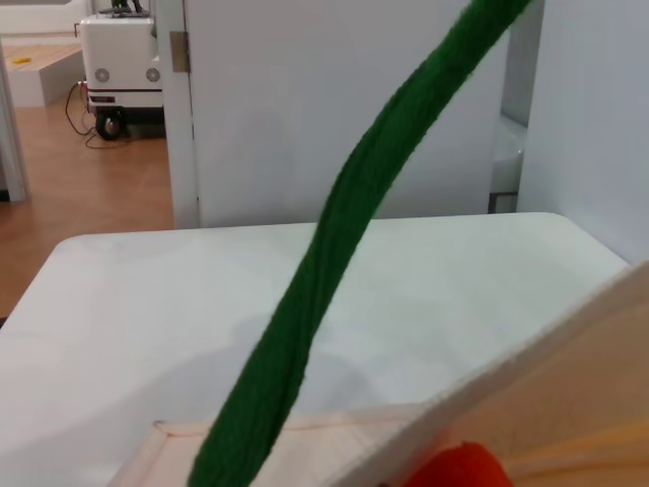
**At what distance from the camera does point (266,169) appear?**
64.4 cm

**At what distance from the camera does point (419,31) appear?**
60.7 cm

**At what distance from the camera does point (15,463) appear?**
33.8 cm

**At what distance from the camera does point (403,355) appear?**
42.8 cm

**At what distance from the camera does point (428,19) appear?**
60.3 cm

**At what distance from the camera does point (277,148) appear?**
63.7 cm

